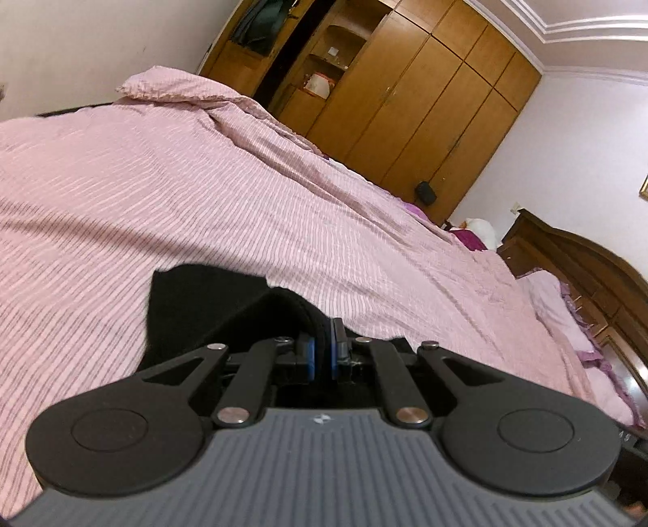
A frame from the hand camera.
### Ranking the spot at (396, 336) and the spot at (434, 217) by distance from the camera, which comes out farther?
Probably the spot at (434, 217).

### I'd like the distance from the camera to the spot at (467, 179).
Depth: 2.86 m.

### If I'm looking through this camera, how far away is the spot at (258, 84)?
The spot at (258, 84) sits about 2.64 m away.

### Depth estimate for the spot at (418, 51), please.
The camera is 2.26 m from the spot at (418, 51).

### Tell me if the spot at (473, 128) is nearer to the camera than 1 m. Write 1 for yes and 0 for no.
0

